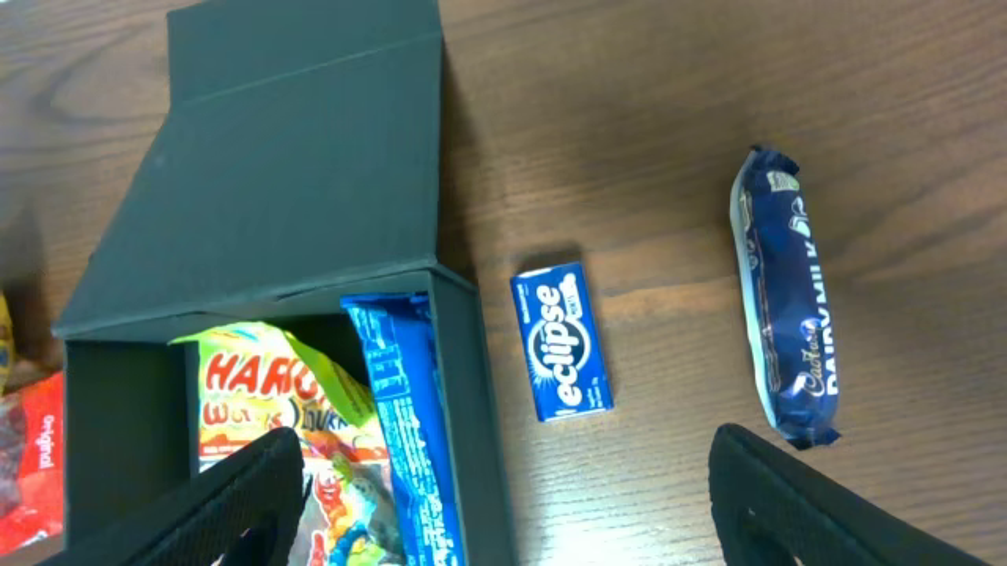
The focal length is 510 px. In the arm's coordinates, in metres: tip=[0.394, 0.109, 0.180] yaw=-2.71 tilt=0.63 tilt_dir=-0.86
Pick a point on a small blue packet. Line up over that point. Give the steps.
Small blue packet: at (789, 319)
Spot straight below the gripper: (565, 408)
Gap right in the picture ~ 0.106 m
Gap up in the picture ~ 0.044 m
Picture right, in the arm's axes = (cos(yaw), sin(yaw)) = (cos(-2.71), sin(-2.71)) = (-0.908, -0.418)
Picture up, in the arm's axes = (-sin(yaw), cos(yaw)) = (0.418, -0.908)
Move = gap right * picture right + gap up * picture up = 0.106 * (-0.908, -0.418) + 0.044 * (0.418, -0.908) = (-0.078, -0.084) m
Target = tip + move = (0.394, 0.109) + (-0.078, -0.084) = (0.316, 0.025) m
Distance to move = sqrt((-0.078)**2 + (-0.084)**2) = 0.115 m
Lined up already (within 0.02 m)? 0.115 >= 0.02, so no
